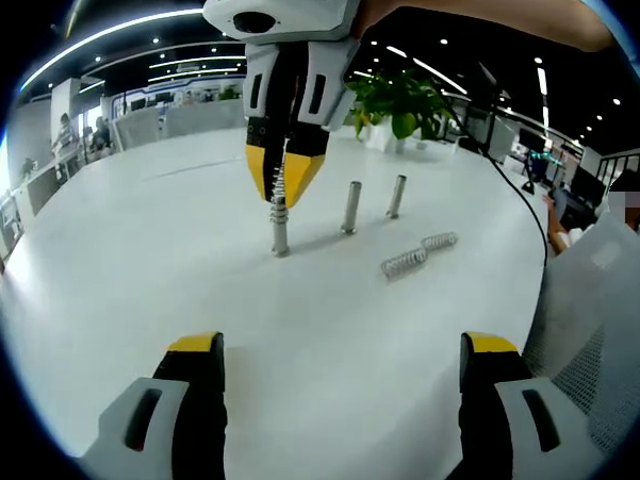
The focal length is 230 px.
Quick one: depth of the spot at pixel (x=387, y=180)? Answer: Somewhere near 434 millimeters.
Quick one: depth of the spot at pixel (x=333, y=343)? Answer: Somewhere near 143 millimeters.
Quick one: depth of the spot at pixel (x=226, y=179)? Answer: Somewhere near 378 millimeters.
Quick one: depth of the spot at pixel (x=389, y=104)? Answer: Somewhere near 551 millimeters.
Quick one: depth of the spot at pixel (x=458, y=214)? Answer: Somewhere near 337 millimeters.
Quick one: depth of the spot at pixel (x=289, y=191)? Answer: Somewhere near 161 millimeters.
